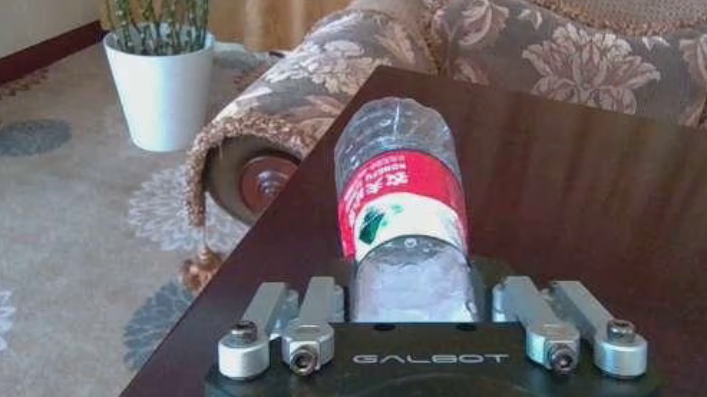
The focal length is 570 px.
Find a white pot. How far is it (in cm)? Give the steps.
Pixel: (162, 89)
Endpoints: (118, 92), (208, 92)
Span in pixels = 208 - 118 = 90 px
Real span ≈ 27.1 cm
Distance from the camera = focal length × real span / span in pixels = 570 × 27.1 / 90 = 171.6 cm
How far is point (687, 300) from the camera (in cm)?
28.2
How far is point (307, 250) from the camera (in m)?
0.29
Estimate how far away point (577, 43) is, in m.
1.33
